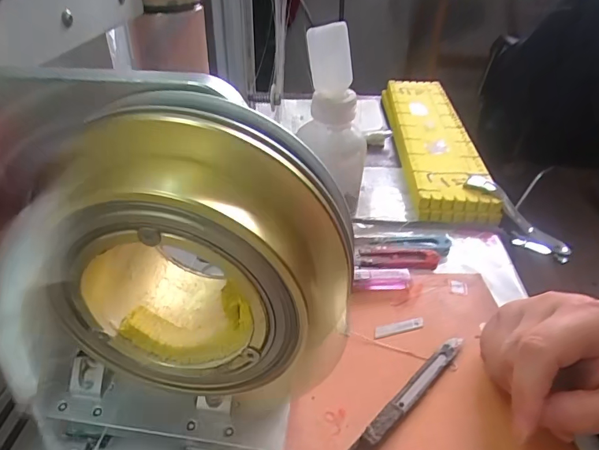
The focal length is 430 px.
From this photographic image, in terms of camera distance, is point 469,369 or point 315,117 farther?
point 315,117

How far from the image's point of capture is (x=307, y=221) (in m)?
0.14

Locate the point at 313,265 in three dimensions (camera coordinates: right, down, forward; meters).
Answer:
(0.005, 0.014, 0.145)

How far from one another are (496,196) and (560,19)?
832 millimetres

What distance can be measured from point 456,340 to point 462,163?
0.24 m

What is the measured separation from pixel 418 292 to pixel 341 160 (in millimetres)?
135

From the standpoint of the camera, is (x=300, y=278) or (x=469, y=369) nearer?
(x=300, y=278)

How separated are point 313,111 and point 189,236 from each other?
11.33 inches

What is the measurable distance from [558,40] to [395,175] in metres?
0.82

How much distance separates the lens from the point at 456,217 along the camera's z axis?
444 mm

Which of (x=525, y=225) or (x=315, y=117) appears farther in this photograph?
(x=525, y=225)

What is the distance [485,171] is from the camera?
0.48 meters

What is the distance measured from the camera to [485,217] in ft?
1.45

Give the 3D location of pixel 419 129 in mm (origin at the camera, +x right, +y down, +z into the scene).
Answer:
(154, -123, 566)

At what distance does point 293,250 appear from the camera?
14.3 centimetres

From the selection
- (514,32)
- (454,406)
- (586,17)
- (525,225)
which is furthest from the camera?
(514,32)

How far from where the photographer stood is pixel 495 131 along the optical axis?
1.25 meters

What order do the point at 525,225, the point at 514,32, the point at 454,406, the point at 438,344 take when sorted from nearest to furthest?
the point at 454,406, the point at 438,344, the point at 525,225, the point at 514,32

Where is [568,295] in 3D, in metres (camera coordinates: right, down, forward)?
(0.154, 0.041, 0.259)

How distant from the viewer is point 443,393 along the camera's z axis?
11.23 inches

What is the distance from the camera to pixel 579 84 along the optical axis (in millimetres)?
1141

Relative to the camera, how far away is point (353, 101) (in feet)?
1.26

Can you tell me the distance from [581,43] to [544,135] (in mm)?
242
